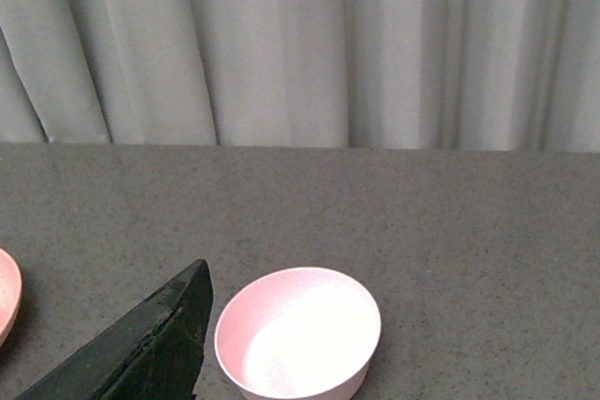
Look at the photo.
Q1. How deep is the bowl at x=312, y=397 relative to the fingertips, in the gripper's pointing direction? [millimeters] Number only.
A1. 152

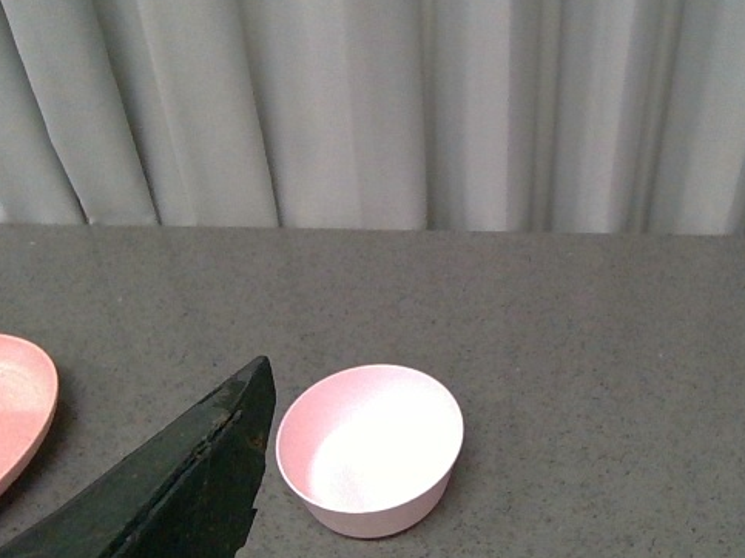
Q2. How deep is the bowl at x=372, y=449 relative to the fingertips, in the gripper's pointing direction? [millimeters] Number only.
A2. 228

